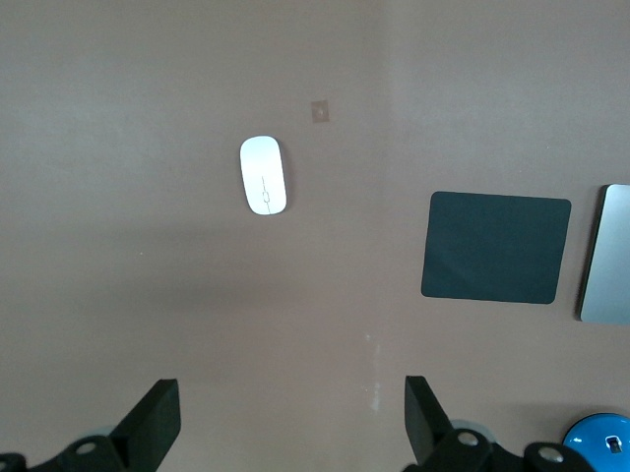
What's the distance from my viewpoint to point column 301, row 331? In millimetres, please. 607
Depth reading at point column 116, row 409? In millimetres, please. 644
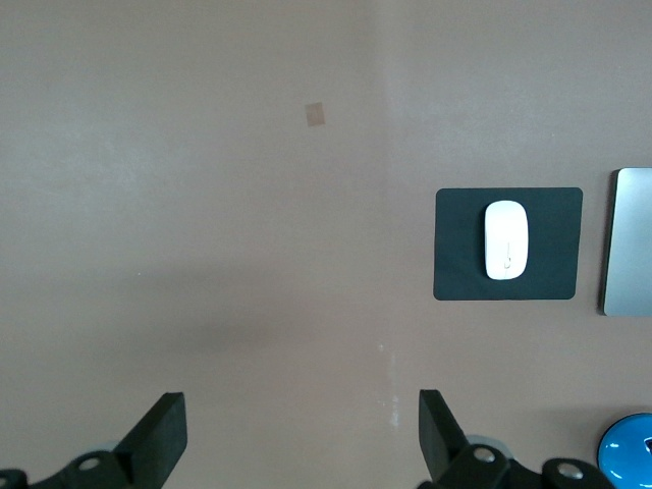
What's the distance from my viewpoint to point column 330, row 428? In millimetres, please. 613
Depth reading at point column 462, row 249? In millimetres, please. 568
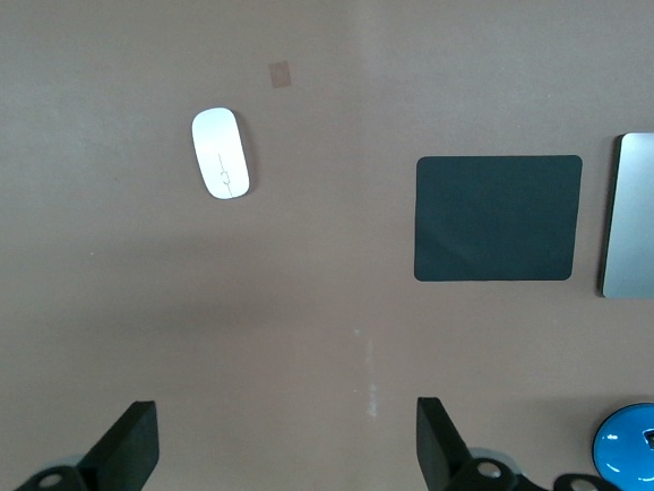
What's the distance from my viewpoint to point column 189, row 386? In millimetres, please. 626
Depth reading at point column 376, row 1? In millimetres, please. 517
